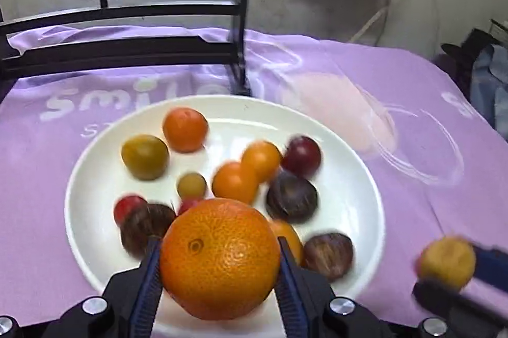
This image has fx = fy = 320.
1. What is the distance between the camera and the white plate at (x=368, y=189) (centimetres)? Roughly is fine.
The depth is 25 cm.
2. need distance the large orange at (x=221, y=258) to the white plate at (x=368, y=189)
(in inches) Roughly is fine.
Roughly 8 in.
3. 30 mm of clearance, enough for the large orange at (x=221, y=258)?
No.
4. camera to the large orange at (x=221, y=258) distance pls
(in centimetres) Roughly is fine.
About 9 cm.
